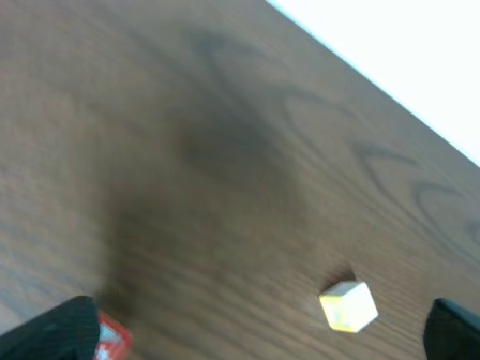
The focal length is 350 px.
Is the red-edged block at (114, 344) left or right of the fingertips from this viewpoint? Format: JSON
Answer:
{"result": "left"}
Taking the red-edged block at (114, 344) as the fixed target, in which direction, right or left, must the cube at (347, 301) travel within the frame? Format: JSON
Answer:
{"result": "left"}
Against the cube at (347, 301) as a reference, what is the depth of the red-edged block at (114, 344) relative to the camera? Answer farther or closer. Format: JSON
Answer:
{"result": "closer"}
